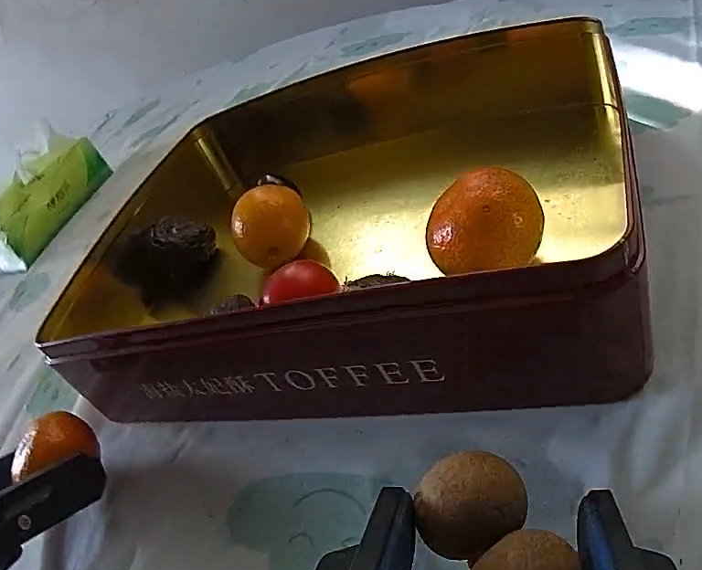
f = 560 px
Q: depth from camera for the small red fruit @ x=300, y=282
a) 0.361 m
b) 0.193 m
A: b) 0.193 m
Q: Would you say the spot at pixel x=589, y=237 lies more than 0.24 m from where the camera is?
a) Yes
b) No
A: b) No
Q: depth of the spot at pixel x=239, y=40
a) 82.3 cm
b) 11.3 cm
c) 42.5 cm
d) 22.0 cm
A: a) 82.3 cm
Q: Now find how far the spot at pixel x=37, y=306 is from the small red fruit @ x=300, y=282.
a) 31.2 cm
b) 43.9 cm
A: a) 31.2 cm
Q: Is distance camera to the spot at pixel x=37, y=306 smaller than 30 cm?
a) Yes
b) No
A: b) No
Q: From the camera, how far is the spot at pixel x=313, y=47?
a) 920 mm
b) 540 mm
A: b) 540 mm
